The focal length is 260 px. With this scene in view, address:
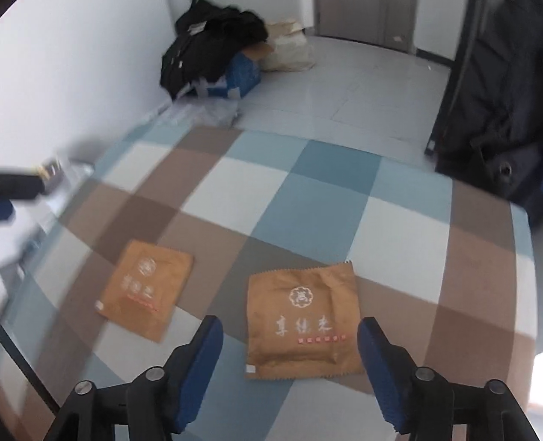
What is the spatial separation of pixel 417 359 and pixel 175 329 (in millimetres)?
142

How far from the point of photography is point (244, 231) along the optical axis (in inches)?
6.99

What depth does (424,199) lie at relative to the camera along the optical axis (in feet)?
0.573

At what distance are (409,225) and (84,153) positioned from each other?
1114mm

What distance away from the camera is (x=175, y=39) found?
0.958 metres

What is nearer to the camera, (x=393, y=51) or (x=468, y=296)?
(x=468, y=296)

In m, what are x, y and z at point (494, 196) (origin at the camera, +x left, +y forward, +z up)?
(-0.190, 0.168, 0.028)

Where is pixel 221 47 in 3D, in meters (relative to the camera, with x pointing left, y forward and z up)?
(0.212, 0.880, 0.697)

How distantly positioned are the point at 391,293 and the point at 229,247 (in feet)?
0.347

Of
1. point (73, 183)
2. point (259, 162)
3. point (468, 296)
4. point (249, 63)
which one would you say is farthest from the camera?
point (249, 63)

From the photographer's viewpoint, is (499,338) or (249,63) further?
(249,63)

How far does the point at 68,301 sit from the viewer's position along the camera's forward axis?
6.38 inches

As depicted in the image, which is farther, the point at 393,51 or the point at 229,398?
the point at 393,51

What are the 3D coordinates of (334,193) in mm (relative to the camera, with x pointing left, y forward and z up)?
(-45, 187, 20)

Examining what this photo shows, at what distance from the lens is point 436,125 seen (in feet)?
2.338

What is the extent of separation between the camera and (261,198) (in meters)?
0.193

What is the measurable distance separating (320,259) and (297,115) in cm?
99.8

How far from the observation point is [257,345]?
0.130 m

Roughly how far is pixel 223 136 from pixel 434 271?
21.4 cm

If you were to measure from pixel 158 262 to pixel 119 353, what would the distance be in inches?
2.72

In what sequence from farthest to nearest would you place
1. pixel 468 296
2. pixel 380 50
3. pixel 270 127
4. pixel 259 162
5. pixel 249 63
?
pixel 380 50 → pixel 249 63 → pixel 270 127 → pixel 259 162 → pixel 468 296

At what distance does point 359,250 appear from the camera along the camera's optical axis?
6.21 inches

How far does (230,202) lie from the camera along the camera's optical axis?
0.639 ft
